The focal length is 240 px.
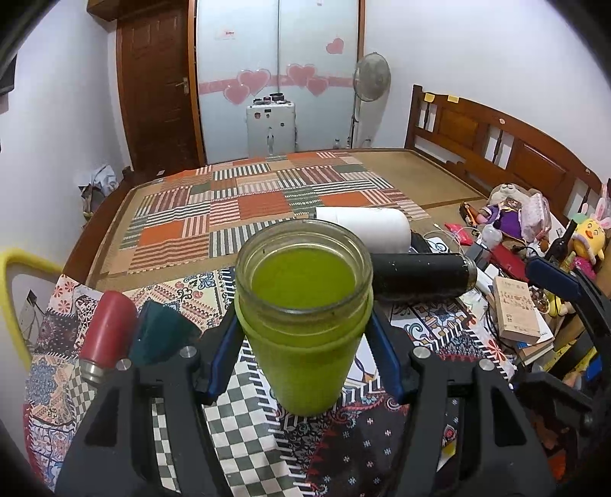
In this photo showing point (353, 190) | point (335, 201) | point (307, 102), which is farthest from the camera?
point (307, 102)

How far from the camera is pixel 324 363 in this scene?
90 millimetres

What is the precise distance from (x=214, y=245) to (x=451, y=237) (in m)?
0.787

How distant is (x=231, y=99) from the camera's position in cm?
163.9

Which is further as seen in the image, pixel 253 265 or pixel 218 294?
pixel 218 294

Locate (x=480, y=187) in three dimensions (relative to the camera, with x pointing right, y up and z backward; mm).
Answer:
(1022, 341, -1062)

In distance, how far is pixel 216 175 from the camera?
108.6cm

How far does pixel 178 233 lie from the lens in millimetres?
717

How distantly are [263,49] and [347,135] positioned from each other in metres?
1.197

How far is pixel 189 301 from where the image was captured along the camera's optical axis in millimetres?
293

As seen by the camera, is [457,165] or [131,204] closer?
[131,204]

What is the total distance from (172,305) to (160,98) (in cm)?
260.5

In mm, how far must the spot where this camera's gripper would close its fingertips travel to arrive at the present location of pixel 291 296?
25

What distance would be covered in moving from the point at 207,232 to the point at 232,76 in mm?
1608

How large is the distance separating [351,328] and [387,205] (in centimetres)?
86.5

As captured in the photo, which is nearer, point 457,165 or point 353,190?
point 353,190

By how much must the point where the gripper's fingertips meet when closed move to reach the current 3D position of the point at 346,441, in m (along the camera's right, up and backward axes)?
(0.037, -0.144, -0.028)

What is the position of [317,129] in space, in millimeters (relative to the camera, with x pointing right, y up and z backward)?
(109, 1119, -2057)

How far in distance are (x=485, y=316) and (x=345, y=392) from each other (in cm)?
43.9

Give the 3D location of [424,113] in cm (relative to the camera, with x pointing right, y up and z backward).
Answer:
(83.8, 93.8, -131.7)

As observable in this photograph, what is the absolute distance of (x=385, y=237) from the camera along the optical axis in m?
0.292

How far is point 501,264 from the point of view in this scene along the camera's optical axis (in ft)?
1.674

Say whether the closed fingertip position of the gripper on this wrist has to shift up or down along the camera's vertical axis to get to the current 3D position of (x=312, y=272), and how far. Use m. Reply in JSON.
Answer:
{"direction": "up", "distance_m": 0.023}

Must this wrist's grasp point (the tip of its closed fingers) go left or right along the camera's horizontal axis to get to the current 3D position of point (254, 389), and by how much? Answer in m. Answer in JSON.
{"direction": "left", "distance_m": 0.053}

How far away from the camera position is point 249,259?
3.54 inches

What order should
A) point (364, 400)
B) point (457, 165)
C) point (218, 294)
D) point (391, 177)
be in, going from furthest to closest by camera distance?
point (457, 165) → point (391, 177) → point (218, 294) → point (364, 400)

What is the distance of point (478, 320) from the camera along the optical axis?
0.254m
